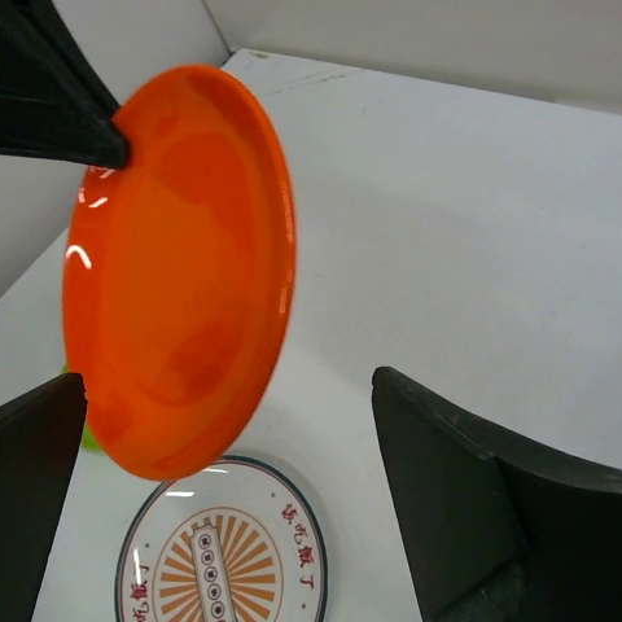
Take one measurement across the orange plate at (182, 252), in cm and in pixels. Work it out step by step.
True size ≈ 14.0 cm
Edges: (162, 478), (196, 66)
Size in the image = √((196 − 162)² + (478 − 66)²) = 413 px
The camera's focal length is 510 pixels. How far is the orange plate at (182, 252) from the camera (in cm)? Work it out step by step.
Depth = focal length × true size / size in the image = 510 × 14.0 / 413 = 17.3 cm
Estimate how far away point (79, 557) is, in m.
0.46
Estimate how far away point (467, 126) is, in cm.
52.3
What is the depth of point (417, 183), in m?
0.51
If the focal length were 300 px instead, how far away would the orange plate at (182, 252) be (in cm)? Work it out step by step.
Depth = focal length × true size / size in the image = 300 × 14.0 / 413 = 10.2 cm
